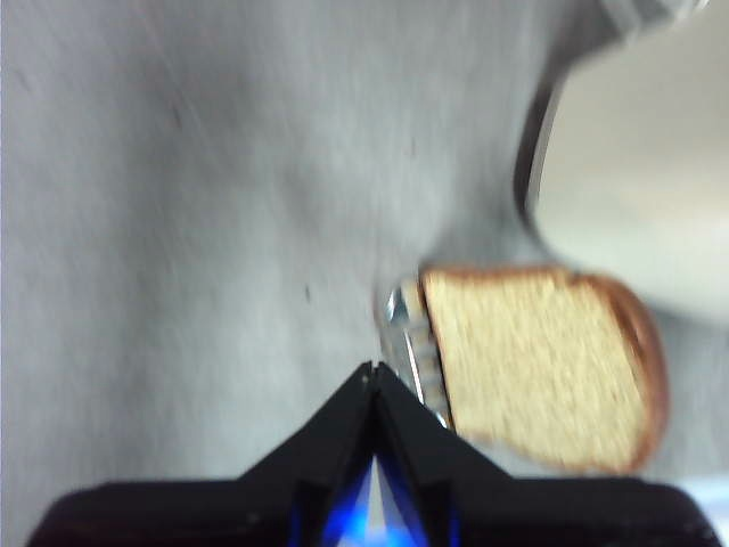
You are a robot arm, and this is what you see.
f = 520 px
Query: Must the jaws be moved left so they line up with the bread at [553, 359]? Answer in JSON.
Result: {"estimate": false}
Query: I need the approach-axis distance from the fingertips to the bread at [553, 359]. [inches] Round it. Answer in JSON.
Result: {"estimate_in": 4}
